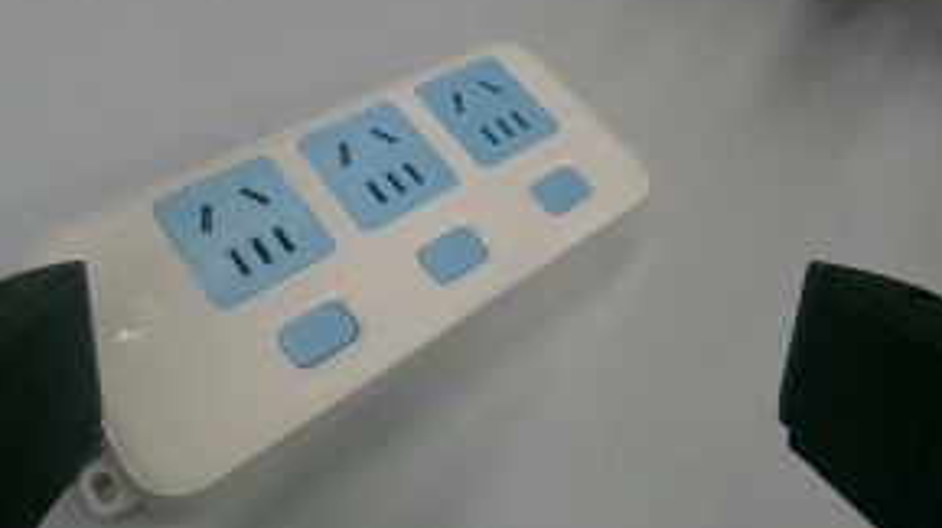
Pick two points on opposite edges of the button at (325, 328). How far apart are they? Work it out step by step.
Physical size: about 1.7 cm
Edge pixels: (289, 352), (349, 314)
Size in pixels = sqrt((349 - 289)^2 + (352 - 314)^2) = 71 px
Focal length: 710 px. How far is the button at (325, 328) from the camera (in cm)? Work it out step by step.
Depth = focal length * physical size / size in pixels = 710 * 1.7 / 71 = 17.0 cm
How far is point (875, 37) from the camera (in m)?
0.327
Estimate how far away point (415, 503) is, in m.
0.180
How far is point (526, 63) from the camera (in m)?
0.227
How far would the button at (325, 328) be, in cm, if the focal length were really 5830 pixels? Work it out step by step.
Depth = focal length * physical size / size in pixels = 5830 * 1.7 / 71 = 139.6 cm
